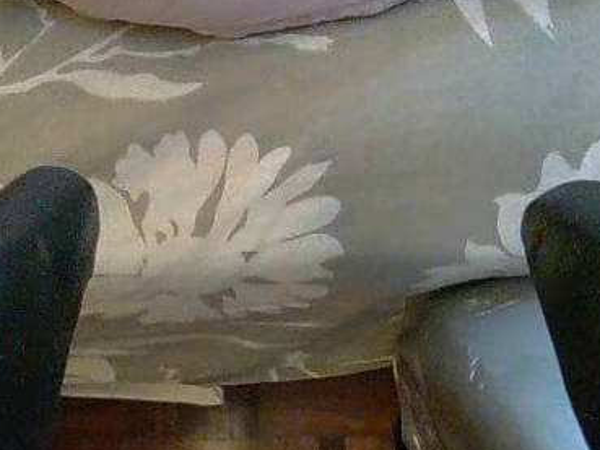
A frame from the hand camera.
Operator: Is the camera closer to the spot at pixel [49, 296] than to the spot at pixel [70, 67]? Return a boolean.
Robot: True
Operator: Distance from the spot at pixel [153, 78] to the spot at pixel [70, 67] (mm)?
Robot: About 29 millimetres.
Operator: What's the 3D distance the spot at pixel [49, 296] to the spot at pixel [360, 109] (mm)?
Robot: About 154 millimetres.
Operator: Estimate how far the spot at pixel [184, 177] lies from the spot at pixel [82, 0] in the physical scene. In mm, please.
Robot: About 66 millimetres.
Operator: Which one is less deep in the scene, the spot at pixel [360, 109] or the spot at pixel [194, 432]?
Robot: The spot at pixel [360, 109].
Operator: Find out if the spot at pixel [82, 0] is farther than 100 millimetres from the camera
Return a boolean.
Robot: True
Operator: How far off is the spot at pixel [153, 78] from whoever took this picture (mm)?
Robot: About 217 millimetres.
